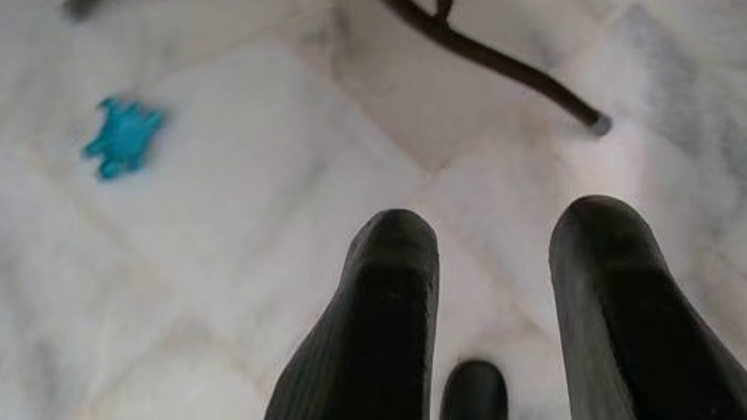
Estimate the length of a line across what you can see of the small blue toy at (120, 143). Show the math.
Physical size ≈ 9.0 cm
Edge pixels: (107, 179), (135, 103)
Size in pixels = sqrt((135 - 107)^2 + (179 - 103)^2) = 81 px
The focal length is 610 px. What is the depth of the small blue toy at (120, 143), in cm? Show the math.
Distance = focal length * physical size / size in pixels = 610 * 9.0 / 81 = 67.8 cm
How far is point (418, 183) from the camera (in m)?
0.695
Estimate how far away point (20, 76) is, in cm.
70.1
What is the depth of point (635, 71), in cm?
74.5
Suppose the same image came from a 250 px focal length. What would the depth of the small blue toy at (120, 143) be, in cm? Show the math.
Distance = focal length * physical size / size in pixels = 250 * 9.0 / 81 = 27.8 cm
